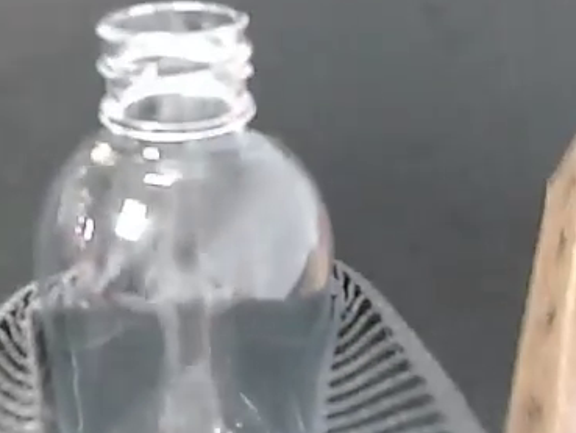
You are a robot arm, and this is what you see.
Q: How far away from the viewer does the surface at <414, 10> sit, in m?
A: approx. 0.353 metres
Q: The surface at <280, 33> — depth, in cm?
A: approx. 33.4 centimetres
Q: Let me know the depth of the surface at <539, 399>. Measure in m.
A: approx. 0.208 metres
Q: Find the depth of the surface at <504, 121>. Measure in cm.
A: approx. 31.4 centimetres
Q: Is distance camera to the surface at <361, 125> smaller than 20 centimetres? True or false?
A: false
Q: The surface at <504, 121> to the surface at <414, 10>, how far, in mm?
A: approx. 78 millimetres
